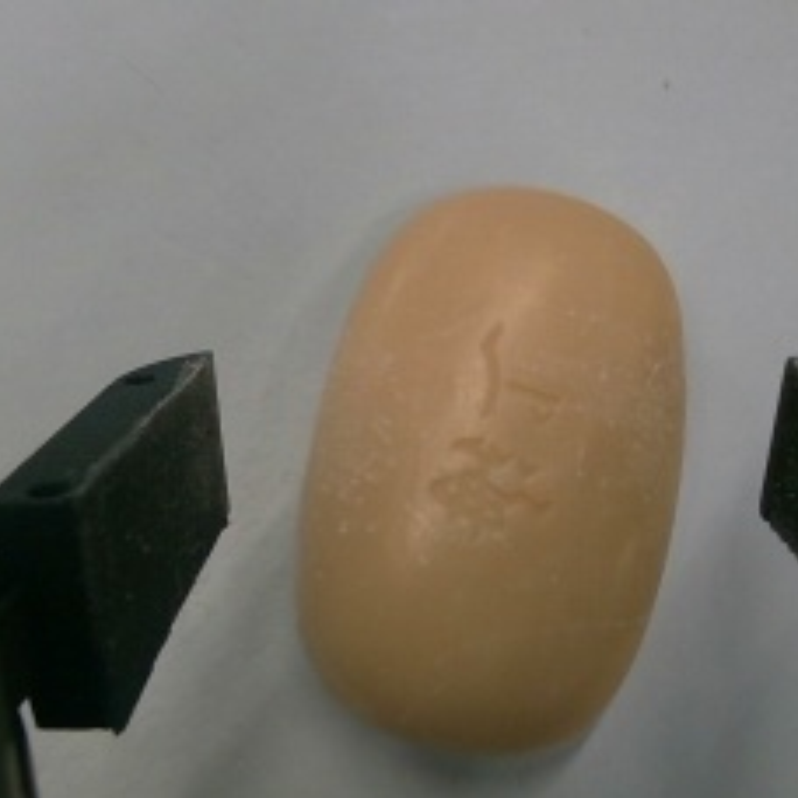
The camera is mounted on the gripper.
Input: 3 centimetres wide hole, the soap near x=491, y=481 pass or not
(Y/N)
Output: N
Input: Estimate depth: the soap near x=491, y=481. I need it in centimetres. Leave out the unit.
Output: 11.0
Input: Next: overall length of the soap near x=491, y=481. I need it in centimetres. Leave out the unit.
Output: 8.9
